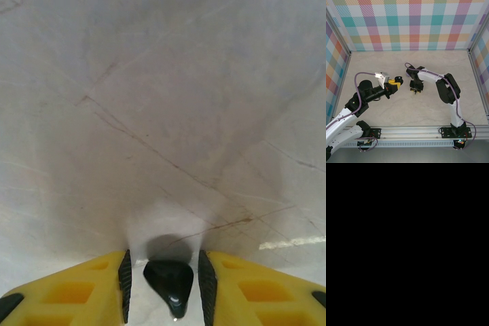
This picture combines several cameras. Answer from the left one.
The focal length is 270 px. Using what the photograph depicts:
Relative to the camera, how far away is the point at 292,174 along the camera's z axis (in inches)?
2.87

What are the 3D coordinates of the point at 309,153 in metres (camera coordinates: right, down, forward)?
(0.039, -0.002, 0.070)

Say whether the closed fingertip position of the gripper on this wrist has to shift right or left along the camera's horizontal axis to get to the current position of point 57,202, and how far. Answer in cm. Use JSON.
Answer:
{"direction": "left", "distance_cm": 3.4}

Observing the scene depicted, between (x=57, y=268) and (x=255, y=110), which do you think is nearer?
(x=255, y=110)

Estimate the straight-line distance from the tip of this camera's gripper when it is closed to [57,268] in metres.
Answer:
0.040

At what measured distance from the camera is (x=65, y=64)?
0.063 meters

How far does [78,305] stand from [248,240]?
0.054m

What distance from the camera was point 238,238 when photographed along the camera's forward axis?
0.085 meters

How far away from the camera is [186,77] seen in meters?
0.062

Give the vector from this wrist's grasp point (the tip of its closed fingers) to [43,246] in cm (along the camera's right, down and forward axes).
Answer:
(-4.3, -0.6, 0.0)

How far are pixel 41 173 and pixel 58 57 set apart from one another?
3.4 cm

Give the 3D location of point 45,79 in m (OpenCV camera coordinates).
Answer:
(-0.029, -0.020, 0.065)

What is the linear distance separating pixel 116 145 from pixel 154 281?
49 millimetres

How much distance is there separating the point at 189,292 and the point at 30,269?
0.060 meters

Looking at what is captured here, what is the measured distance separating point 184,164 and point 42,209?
48 millimetres

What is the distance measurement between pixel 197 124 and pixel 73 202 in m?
0.045

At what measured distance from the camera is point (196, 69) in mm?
61

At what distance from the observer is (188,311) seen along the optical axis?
0.346 feet

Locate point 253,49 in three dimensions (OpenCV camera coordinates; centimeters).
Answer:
(2.0, -2.5, 5.9)

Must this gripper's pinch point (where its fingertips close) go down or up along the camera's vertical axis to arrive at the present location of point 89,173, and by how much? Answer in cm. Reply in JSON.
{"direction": "up", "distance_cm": 3.2}

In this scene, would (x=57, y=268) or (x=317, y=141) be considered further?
(x=57, y=268)

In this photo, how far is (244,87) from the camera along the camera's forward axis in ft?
0.206

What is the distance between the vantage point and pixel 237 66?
0.061 meters

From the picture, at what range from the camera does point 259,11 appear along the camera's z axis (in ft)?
0.181

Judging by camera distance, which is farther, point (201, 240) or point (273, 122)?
point (201, 240)
